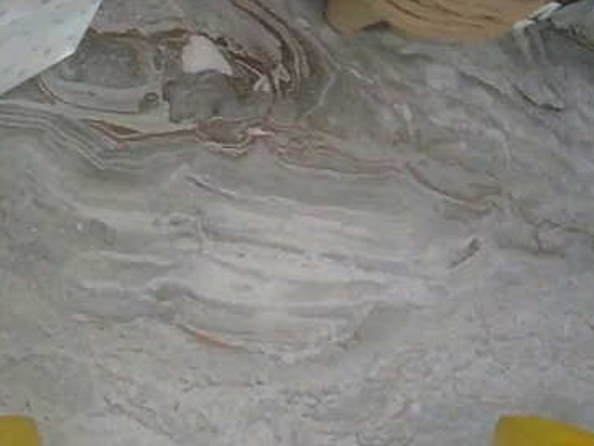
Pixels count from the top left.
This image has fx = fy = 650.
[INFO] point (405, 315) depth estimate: 28 cm
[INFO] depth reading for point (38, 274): 20 cm
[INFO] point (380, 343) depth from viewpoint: 26 cm
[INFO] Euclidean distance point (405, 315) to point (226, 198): 9 cm
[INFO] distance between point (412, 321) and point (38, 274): 15 cm
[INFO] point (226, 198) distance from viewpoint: 25 cm
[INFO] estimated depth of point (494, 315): 30 cm
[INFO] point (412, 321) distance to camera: 28 cm
